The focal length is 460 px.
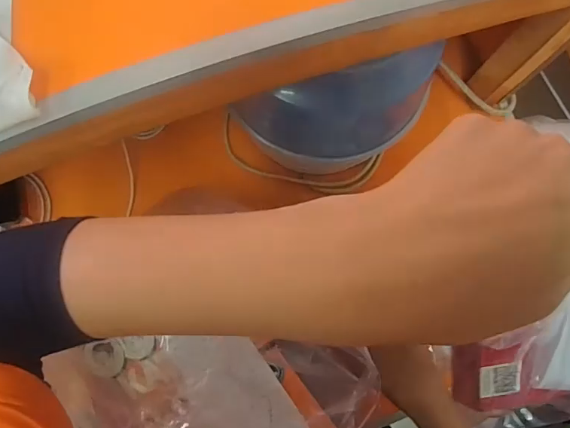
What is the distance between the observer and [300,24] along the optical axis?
0.236m

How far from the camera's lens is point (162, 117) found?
0.916 ft

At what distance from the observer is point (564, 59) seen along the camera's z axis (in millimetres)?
1024

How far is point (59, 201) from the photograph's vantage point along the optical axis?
576mm

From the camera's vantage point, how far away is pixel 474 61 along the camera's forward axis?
2.052ft

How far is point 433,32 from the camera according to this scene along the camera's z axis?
0.935ft

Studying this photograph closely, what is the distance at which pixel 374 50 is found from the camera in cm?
28.6

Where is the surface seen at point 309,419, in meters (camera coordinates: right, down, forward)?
(0.018, 0.148, 0.308)

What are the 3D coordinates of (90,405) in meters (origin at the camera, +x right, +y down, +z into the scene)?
(-0.143, 0.149, 0.306)

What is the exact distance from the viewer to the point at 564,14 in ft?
1.165

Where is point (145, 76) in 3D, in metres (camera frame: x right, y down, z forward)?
(-0.076, -0.073, 0.233)

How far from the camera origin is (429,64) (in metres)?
0.351
